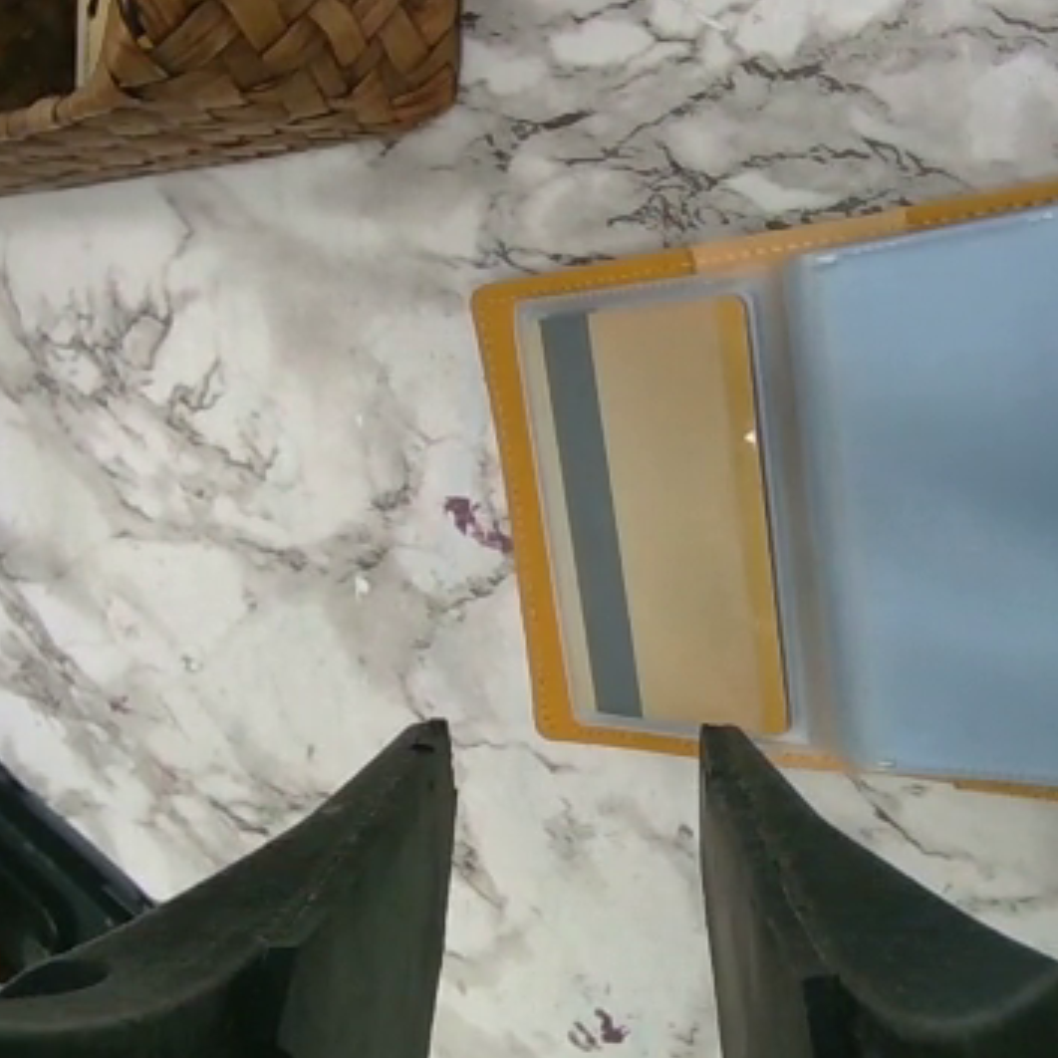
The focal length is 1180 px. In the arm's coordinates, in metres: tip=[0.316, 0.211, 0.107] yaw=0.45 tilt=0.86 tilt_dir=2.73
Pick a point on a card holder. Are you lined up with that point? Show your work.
Card holder: pixel (913, 491)
Going straight down, the gripper lands at: (861, 611)
Error right in the picture ≈ 0.010 m
Error up in the picture ≈ 0.023 m
Picture right, in the arm's axes = (cos(yaw), sin(yaw)) = (cos(0.45), sin(0.45)) = (0.900, 0.435)
Picture up, in the arm's axes = (-sin(yaw), cos(yaw)) = (-0.435, 0.900)
Move = error right × picture right + error up × picture up = 0.010 × (0.900, 0.435) + 0.023 × (-0.435, 0.900) = (-0.001, 0.025) m
Target = tip + move = (0.316, 0.211) + (-0.001, 0.025) = (0.315, 0.236) m
Length of the move = √((-0.001)² + 0.025²) = 0.025 m
Lined up (within 0.02 m)? 0.025 ≥ 0.02, so no
